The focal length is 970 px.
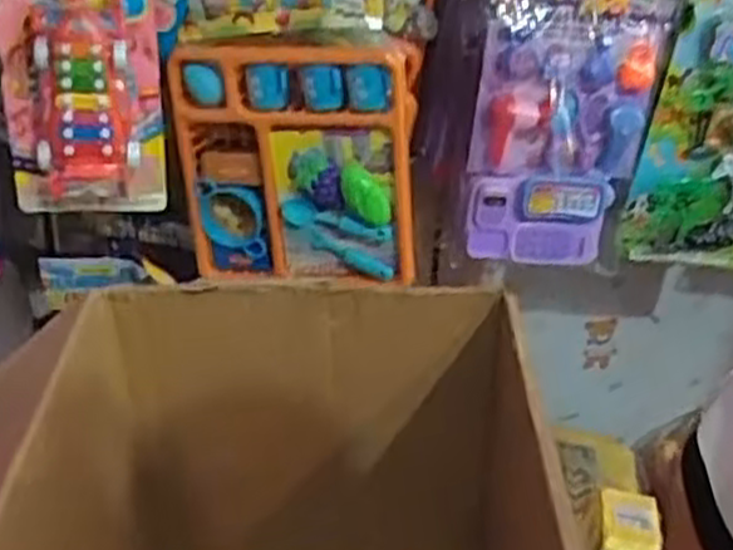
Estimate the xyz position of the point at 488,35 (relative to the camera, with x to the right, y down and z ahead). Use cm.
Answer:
(13.1, -25.4, 104.2)

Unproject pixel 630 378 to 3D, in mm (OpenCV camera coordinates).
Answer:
(456, 178, 1642)

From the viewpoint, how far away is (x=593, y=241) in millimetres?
1140

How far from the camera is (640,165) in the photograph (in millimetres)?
1167

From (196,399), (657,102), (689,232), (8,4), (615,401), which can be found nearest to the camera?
(196,399)

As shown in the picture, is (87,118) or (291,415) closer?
(291,415)

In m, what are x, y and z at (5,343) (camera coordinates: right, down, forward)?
(-0.441, 0.085, 1.211)

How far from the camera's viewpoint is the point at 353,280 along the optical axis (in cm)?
116.5

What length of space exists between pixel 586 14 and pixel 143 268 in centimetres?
59.5

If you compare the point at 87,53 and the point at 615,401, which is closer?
the point at 87,53

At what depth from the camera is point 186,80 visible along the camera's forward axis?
3.649ft

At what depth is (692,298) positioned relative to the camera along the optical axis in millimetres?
1574

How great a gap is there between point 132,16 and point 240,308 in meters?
0.385

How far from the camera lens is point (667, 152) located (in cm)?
116.9

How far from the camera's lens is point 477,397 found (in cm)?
90.4

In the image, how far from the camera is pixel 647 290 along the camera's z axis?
1538mm

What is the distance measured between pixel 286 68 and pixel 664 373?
0.929 metres

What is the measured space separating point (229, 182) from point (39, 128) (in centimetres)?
21.6

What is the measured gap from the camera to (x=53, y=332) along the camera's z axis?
0.890 m

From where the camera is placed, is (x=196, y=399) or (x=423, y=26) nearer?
(x=196, y=399)

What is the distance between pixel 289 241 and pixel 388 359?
0.307m

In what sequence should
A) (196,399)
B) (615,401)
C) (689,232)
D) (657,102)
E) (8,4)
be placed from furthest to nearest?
(615,401) > (689,232) > (657,102) > (8,4) > (196,399)

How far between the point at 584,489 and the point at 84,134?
2.748 feet
